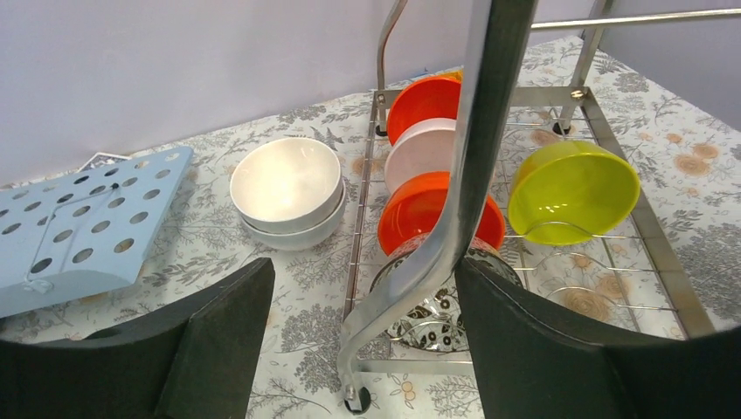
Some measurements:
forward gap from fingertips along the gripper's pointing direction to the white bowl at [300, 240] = 146mm
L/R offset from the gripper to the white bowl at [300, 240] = 72mm left
